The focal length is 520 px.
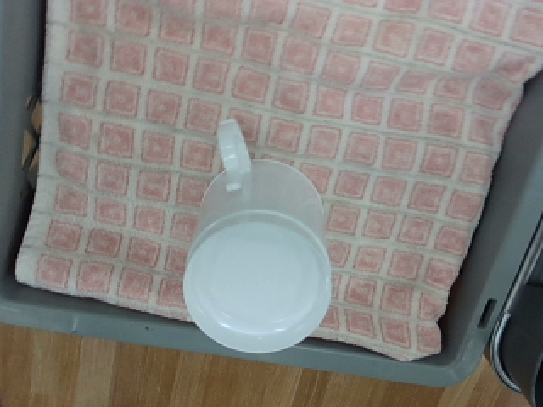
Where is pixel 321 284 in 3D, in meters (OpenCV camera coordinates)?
(0.019, 0.037, 0.233)

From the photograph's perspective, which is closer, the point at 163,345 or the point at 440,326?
the point at 163,345

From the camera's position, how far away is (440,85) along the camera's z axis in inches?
11.44

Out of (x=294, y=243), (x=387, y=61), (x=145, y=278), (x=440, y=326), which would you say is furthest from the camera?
(x=440, y=326)

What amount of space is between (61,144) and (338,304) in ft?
0.61

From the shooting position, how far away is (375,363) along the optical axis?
0.32m

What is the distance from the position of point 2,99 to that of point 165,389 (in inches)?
11.80

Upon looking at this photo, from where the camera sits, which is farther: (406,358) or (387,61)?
(406,358)

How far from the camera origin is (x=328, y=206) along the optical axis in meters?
0.30

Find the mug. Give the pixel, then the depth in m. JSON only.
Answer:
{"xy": [255, 255], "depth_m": 0.226}

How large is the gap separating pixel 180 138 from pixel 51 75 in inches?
2.88

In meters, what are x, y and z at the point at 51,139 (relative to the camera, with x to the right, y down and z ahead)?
(-0.124, -0.034, 0.284)

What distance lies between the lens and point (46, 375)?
1.469ft

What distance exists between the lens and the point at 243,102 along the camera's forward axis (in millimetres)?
278

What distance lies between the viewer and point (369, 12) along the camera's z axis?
0.882 ft

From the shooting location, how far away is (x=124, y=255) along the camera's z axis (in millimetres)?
304

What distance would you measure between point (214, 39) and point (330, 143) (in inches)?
3.26

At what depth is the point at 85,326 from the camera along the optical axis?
295 mm
